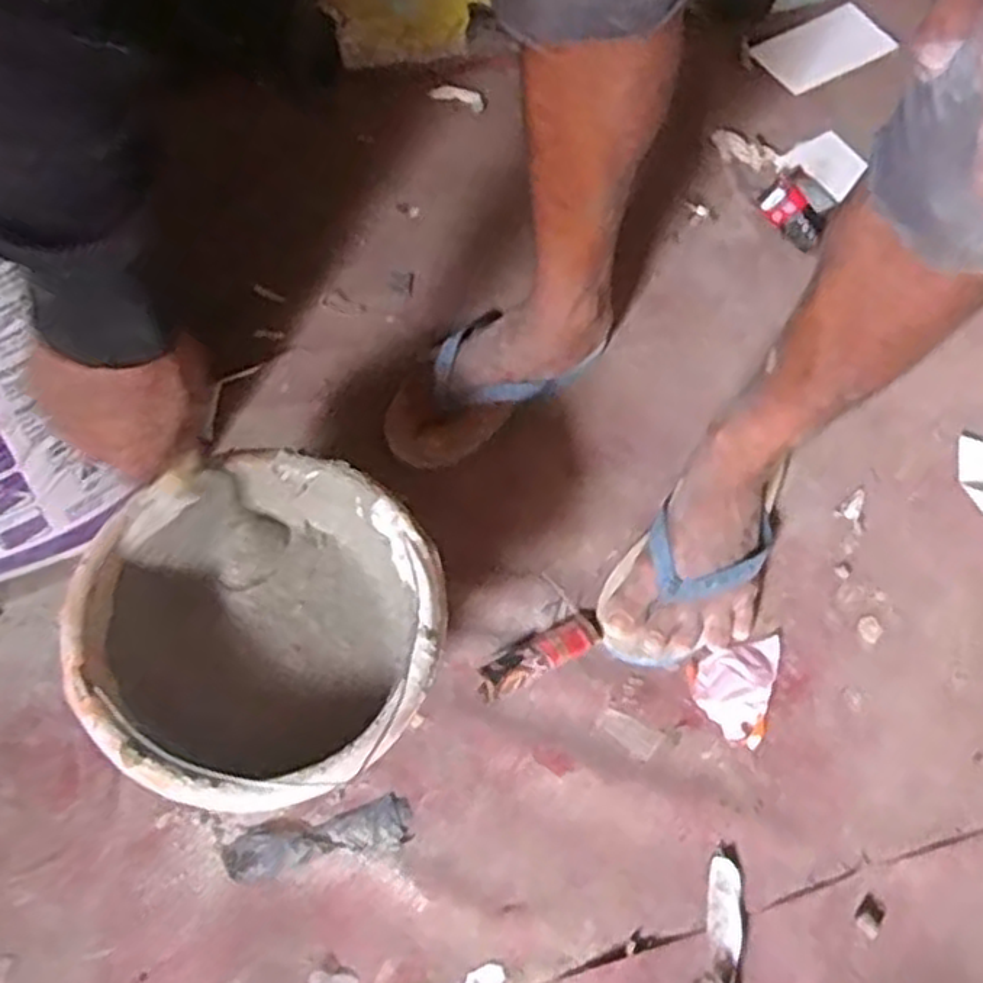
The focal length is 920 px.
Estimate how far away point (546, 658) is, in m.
0.77
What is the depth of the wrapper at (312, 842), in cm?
69.7
